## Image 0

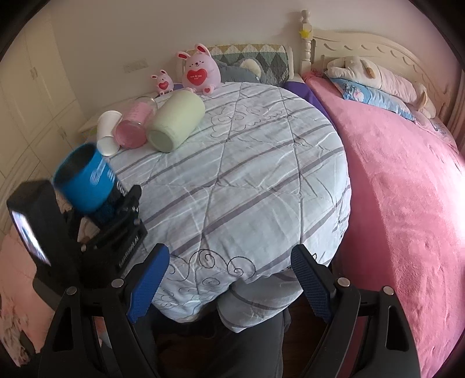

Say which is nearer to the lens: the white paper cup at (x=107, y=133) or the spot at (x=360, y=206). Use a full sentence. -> Comparing the white paper cup at (x=107, y=133) and the spot at (x=360, y=206), the smaller distance from the camera belongs to the white paper cup at (x=107, y=133).
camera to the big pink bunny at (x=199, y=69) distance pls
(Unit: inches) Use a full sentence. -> The distance from the camera to the big pink bunny at (x=199, y=69) is 15.3 in.
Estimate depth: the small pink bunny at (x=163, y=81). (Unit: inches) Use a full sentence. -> The distance between the lens and the small pink bunny at (x=163, y=81) is 32.2 in.
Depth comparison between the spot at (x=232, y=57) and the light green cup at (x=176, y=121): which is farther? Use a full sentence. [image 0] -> Between the spot at (x=232, y=57) and the light green cup at (x=176, y=121), the greater distance from the camera belongs to the spot at (x=232, y=57).
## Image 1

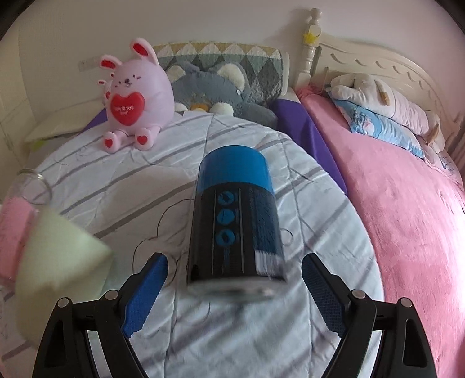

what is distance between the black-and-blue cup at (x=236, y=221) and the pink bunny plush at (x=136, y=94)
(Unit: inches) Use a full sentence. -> The distance separating the black-and-blue cup at (x=236, y=221) and the pink bunny plush at (x=136, y=94) is roughly 8.6 in.
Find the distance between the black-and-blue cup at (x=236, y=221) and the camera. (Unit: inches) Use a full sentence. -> The black-and-blue cup at (x=236, y=221) appears at a camera distance of 4.3 in.
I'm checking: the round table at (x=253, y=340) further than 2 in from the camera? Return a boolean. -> true
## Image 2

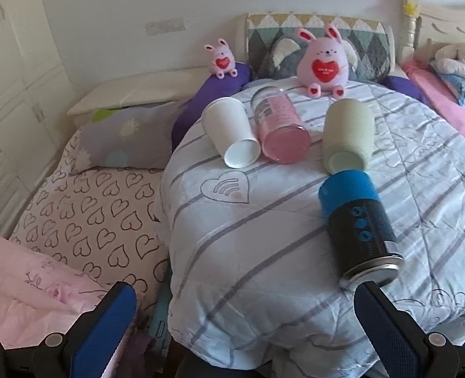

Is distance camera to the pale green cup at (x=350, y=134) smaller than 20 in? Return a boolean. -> true
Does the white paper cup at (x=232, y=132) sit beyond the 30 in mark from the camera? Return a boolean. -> false
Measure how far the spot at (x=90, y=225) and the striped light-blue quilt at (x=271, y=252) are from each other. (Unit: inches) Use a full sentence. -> Going straight from the spot at (x=90, y=225) to the striped light-blue quilt at (x=271, y=252) covers 34.9 in.
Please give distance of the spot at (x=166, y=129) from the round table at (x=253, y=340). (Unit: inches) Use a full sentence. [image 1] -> Between the spot at (x=166, y=129) and the round table at (x=253, y=340), the distance is 11.2 in.
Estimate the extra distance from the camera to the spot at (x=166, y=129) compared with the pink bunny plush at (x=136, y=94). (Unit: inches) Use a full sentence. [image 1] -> The extra depth of the spot at (x=166, y=129) over the pink bunny plush at (x=136, y=94) is 2.5 in.
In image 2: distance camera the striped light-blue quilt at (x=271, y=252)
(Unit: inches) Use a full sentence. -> The camera sees the striped light-blue quilt at (x=271, y=252) at a depth of 10.4 in.
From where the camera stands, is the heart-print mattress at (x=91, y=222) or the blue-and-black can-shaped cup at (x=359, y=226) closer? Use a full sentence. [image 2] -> Between the heart-print mattress at (x=91, y=222) and the blue-and-black can-shaped cup at (x=359, y=226), the one that comes first in depth is the blue-and-black can-shaped cup.
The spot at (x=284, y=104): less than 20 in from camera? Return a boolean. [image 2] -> true
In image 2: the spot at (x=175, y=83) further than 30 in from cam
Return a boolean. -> true
